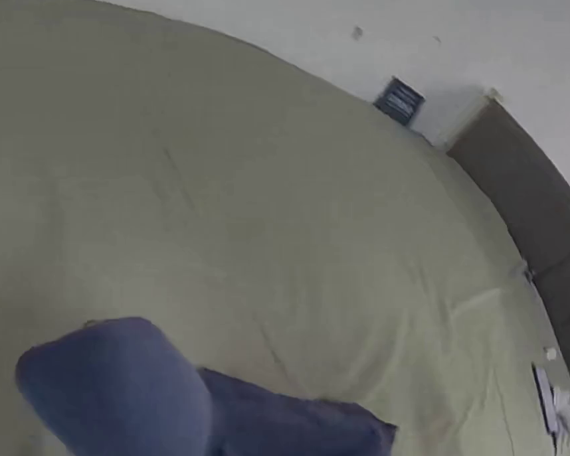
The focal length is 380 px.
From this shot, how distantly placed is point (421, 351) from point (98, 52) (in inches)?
26.16

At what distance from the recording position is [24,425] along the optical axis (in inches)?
6.65

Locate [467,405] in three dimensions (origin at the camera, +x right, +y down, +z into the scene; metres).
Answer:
(0.287, 0.235, 0.489)

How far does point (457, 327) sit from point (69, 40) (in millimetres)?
802

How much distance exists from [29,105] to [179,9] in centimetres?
77.6

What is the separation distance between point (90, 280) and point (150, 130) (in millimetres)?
245

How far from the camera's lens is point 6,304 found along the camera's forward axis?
0.211 metres

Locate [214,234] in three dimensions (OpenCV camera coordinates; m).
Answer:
(-0.071, 0.006, 0.382)

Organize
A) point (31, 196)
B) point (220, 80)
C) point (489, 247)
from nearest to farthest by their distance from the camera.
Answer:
point (31, 196), point (220, 80), point (489, 247)

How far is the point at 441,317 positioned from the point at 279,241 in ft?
1.036

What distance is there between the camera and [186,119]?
0.513m

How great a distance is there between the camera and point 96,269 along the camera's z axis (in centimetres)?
27.6

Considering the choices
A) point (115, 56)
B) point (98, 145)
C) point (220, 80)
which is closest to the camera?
point (98, 145)

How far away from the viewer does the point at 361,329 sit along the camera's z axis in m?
0.429

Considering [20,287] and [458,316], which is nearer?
[20,287]

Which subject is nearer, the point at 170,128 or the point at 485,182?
the point at 170,128

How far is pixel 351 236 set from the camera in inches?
21.49

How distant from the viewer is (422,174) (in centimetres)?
101.6

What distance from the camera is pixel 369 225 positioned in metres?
0.606

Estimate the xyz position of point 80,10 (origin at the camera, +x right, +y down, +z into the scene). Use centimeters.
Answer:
(-40.3, -52.0, 68.7)

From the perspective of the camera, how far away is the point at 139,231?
327mm

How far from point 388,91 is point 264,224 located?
1117 millimetres

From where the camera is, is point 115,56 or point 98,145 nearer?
point 98,145
